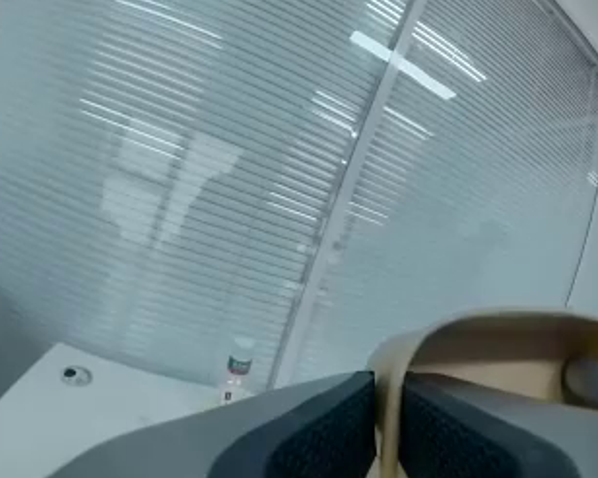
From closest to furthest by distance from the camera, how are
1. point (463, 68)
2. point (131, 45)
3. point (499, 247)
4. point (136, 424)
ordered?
point (136, 424) → point (131, 45) → point (463, 68) → point (499, 247)

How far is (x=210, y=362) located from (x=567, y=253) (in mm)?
1314

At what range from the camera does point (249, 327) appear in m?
0.709

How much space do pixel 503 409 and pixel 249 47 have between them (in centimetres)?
74.7

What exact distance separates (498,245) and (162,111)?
39.18 inches

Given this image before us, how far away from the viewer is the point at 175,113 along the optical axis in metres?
0.609

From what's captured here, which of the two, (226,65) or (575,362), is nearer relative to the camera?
(575,362)

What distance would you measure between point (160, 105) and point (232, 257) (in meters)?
0.365

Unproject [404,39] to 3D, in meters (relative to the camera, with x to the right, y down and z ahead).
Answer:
(0.252, -0.529, 0.642)

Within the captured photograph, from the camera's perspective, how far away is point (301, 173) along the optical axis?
2.215 feet

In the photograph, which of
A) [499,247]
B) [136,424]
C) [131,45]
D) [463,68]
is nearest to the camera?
[136,424]

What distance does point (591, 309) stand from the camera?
946mm

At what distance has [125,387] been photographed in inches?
22.12

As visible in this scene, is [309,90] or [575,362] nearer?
[575,362]

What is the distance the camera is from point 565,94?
765 millimetres

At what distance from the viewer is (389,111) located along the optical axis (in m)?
0.677

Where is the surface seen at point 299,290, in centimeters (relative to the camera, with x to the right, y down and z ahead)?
(0.0, 12.5, 71.6)

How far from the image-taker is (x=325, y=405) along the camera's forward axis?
0.258ft

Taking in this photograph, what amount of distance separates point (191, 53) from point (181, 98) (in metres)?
0.103

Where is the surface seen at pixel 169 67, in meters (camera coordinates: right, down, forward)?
(-0.296, -0.365, 0.588)

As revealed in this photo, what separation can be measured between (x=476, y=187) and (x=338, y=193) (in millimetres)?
443

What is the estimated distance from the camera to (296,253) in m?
0.701
